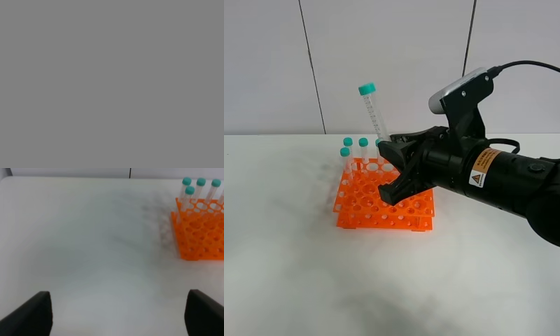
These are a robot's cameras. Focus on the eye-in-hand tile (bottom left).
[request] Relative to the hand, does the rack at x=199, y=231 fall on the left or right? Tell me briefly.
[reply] Right, I think.
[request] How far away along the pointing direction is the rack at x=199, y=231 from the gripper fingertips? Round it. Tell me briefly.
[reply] It's 15in.
